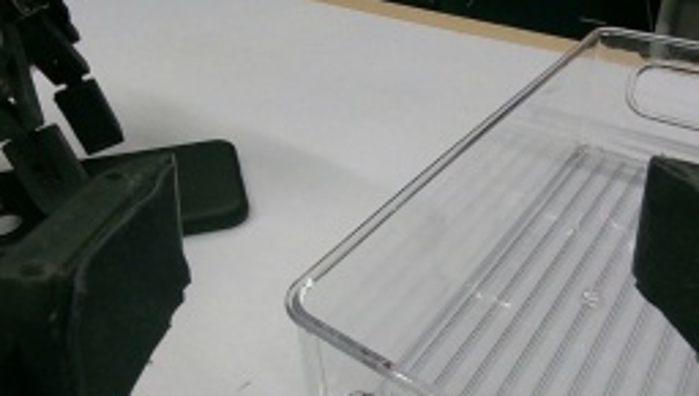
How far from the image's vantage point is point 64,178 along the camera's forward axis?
0.26 m

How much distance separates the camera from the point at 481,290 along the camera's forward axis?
0.833 feet

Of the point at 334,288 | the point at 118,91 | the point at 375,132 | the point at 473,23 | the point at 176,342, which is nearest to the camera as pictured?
the point at 334,288

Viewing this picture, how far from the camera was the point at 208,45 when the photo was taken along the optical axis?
51.2cm

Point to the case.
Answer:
[178, 184]

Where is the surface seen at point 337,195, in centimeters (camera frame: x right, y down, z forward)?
(-0.6, -0.2, 31.7)

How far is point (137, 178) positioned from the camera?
0.289 ft

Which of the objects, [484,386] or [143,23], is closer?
[484,386]

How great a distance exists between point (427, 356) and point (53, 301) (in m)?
0.18

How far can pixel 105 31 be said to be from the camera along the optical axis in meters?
0.54

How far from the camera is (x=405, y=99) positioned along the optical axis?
0.41 m

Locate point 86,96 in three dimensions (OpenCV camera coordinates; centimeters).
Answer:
(-14.7, -5.7, 32.9)

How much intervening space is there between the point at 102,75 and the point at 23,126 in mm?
238

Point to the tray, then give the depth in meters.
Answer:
(602, 233), 0.282 meters

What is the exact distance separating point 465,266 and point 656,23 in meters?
1.74

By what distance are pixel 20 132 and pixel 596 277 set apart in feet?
0.81

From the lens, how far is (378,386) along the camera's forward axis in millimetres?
141

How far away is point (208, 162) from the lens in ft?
1.08

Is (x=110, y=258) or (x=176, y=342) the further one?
(x=176, y=342)
